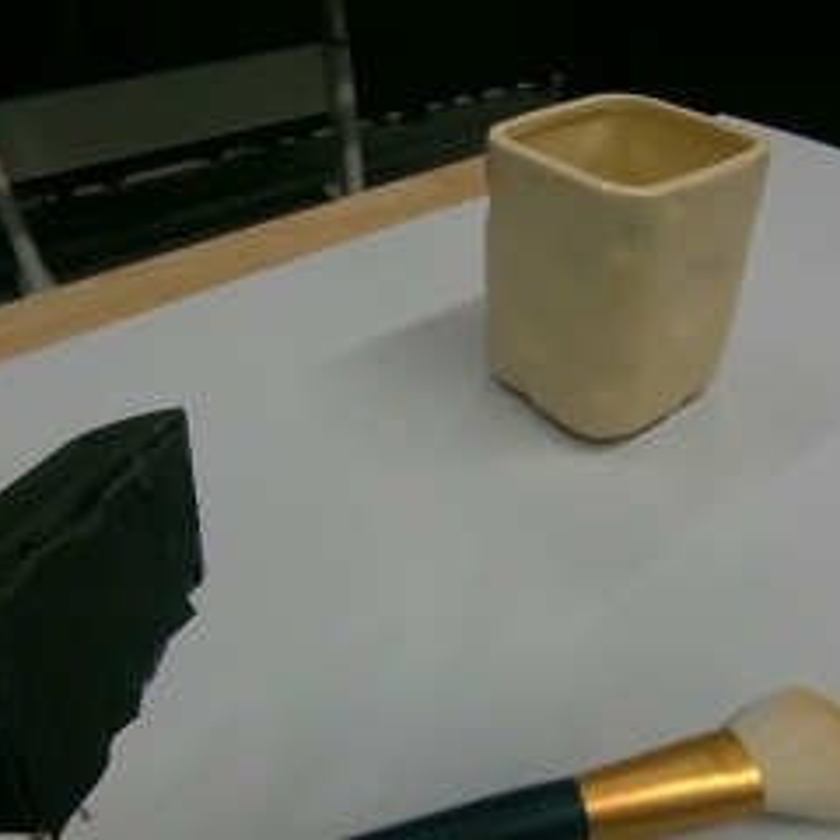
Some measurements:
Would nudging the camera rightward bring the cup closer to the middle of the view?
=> Yes.
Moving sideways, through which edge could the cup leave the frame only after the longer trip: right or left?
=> Left.
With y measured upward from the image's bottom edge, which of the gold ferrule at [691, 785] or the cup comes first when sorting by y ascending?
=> The gold ferrule.
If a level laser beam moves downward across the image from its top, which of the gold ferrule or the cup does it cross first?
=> The cup.
